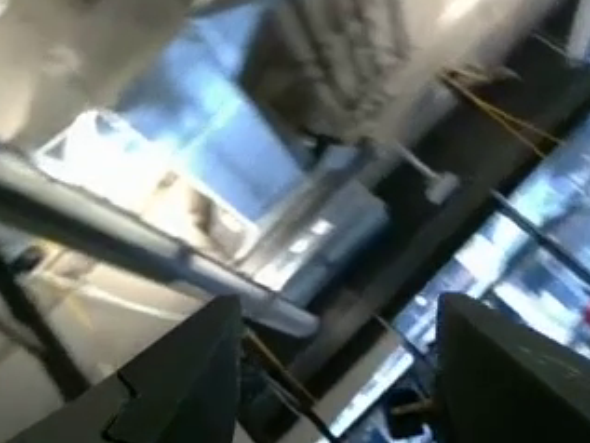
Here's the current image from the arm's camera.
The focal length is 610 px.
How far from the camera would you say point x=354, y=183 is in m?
The distance between the lens and point x=354, y=183 is 4.33 metres.
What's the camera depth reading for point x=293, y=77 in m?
The estimated depth of point x=293, y=77 from the camera is 2.99 metres.
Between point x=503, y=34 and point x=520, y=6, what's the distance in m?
The 3D distance between point x=503, y=34 and point x=520, y=6 comes to 0.22 metres.
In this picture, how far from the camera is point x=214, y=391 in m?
The camera is separated from point x=214, y=391 by 0.08 metres.
